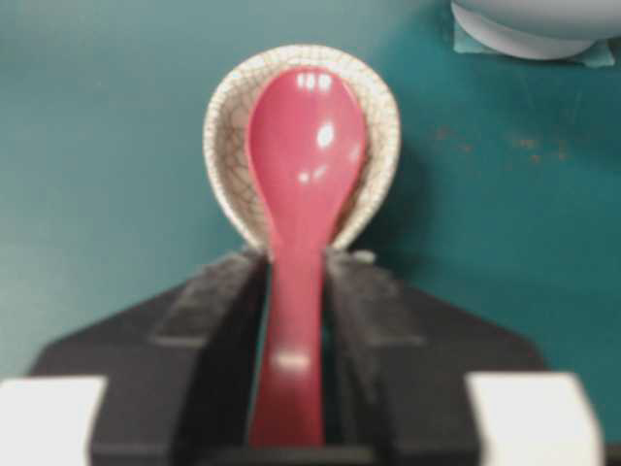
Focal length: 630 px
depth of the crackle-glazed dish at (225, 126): 0.203 meters
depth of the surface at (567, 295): 0.201 meters
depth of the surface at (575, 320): 0.196 meters
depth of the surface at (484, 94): 0.252 meters
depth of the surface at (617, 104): 0.250 meters
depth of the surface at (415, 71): 0.259 meters
